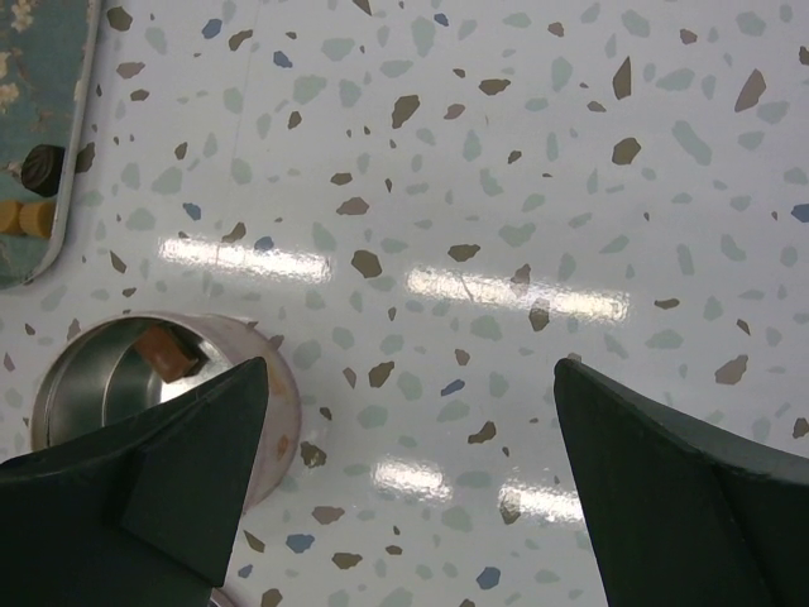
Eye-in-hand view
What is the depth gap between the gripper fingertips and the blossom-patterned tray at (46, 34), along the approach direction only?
11.4 in

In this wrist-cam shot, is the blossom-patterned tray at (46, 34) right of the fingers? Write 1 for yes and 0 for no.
0

